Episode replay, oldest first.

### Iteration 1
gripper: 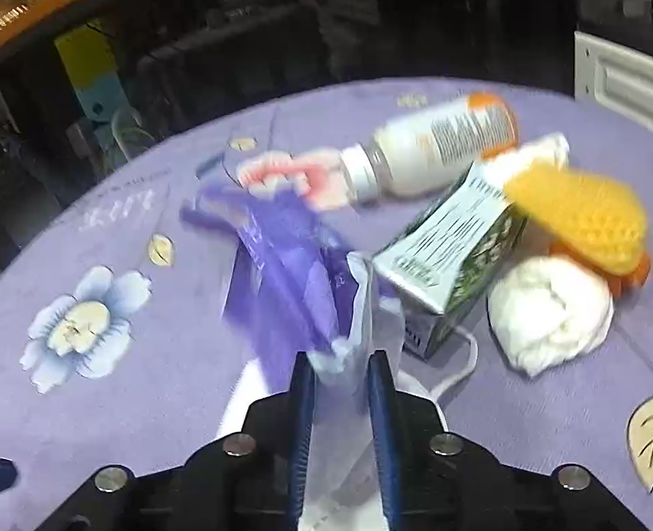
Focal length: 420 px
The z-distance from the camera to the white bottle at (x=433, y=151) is 11.3 in.
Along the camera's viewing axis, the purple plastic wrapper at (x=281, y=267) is 5.4 in out.
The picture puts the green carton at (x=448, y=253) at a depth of 7.8 in.

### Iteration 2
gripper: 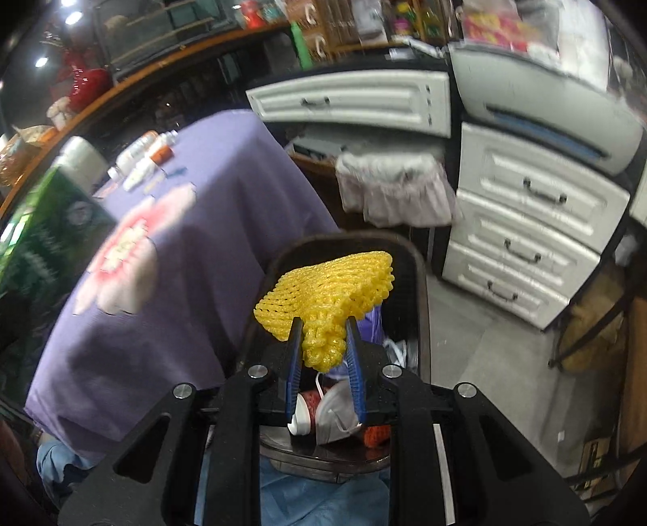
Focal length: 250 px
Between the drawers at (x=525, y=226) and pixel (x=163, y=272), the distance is 26.2 in.
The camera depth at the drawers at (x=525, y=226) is 17.2 in.
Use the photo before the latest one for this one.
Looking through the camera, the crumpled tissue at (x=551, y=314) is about 7.4 in away.
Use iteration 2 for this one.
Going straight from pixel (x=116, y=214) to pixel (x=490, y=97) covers 25.4 in.
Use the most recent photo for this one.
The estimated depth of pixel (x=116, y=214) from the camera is 10.1 in.
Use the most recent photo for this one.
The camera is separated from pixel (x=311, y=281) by 5.8 in.
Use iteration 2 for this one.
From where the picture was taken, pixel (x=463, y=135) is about 16.7 in away.
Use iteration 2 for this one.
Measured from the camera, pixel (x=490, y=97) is 12.0 in away.
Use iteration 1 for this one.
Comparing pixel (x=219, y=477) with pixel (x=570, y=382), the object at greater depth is pixel (x=570, y=382).
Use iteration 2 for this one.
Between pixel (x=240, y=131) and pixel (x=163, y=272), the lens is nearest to pixel (x=163, y=272).
